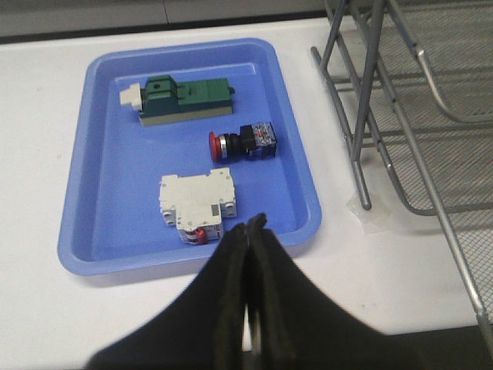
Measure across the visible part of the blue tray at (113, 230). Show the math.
Actual size ≈ 26.0 cm
Edge pixels: (70, 168), (298, 135)
Size in pixels = √((298 − 70)² + (168 − 135)²) = 230 px
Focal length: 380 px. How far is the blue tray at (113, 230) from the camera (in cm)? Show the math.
Distance = focal length × actual size / size in pixels = 380 × 26.0 / 230 = 43.0 cm
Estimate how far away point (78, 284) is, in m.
0.376
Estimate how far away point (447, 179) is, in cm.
42.0
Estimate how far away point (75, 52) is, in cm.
58.6
